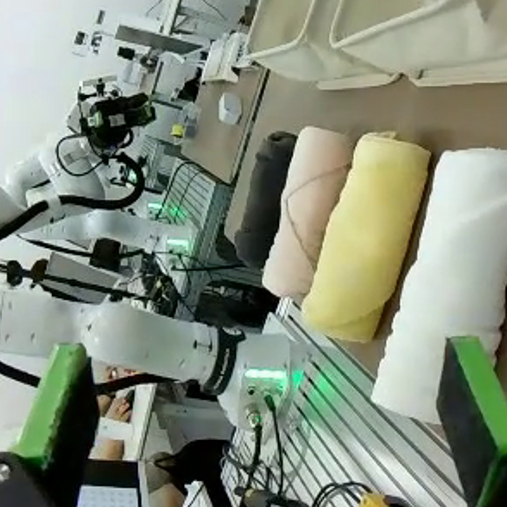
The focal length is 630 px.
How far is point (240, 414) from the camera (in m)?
1.113
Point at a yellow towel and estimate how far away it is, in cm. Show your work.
Location: (369, 228)
Edges: (336, 336), (397, 140)
Apparent size = sqrt((397 - 336)^2 + (336 - 140)^2) = 205 px
Physical size ≈ 20.7 cm
Depth = focal length * physical size / apparent size = 630 * 20.7 / 205 = 63.6 cm
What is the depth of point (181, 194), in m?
2.664
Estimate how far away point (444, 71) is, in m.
0.628
